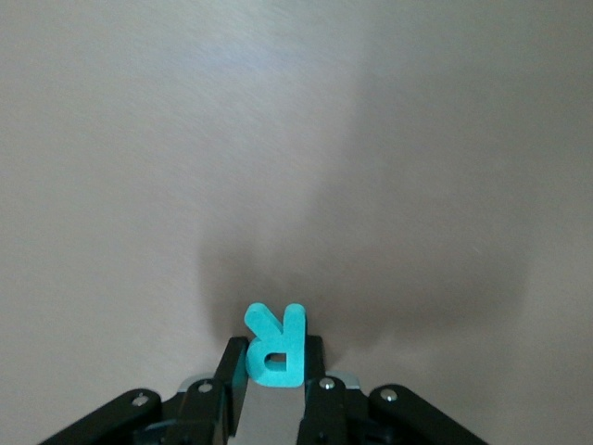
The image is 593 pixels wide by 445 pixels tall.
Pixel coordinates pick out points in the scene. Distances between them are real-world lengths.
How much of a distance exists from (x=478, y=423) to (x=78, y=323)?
187 mm

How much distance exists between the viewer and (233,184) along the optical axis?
5.98 inches

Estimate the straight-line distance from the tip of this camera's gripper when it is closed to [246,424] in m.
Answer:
0.035

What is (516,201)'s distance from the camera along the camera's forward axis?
0.489 ft

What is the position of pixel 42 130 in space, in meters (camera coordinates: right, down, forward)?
(-0.109, -0.040, 0.151)

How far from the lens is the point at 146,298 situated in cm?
15.9

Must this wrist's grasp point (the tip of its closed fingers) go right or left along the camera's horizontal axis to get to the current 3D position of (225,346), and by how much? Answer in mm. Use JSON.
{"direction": "left", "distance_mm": 22}

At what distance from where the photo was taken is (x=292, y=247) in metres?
0.154

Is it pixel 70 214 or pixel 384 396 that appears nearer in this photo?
pixel 384 396

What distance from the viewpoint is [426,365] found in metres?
0.159

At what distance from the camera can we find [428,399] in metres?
0.161

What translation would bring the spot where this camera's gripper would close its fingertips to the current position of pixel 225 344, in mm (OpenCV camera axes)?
(-22, -6, -4)

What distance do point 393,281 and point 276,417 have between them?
0.271 feet

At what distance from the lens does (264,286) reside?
6.16 inches

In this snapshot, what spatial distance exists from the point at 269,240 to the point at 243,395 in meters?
0.064

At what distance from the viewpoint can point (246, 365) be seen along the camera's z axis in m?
0.151

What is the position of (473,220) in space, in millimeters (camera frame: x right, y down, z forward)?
(74, -2, 151)

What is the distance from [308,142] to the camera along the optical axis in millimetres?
149

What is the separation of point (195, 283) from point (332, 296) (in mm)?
60

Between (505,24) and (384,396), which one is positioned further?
(505,24)

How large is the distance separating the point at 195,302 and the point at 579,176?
17.1 cm

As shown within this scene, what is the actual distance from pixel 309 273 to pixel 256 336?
1.39 inches

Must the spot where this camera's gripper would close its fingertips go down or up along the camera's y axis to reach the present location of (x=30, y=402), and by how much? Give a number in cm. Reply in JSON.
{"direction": "down", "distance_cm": 2.4}

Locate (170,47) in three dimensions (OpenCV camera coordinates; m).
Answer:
(-0.053, -0.072, 0.146)

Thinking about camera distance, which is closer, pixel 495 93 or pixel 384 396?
pixel 384 396
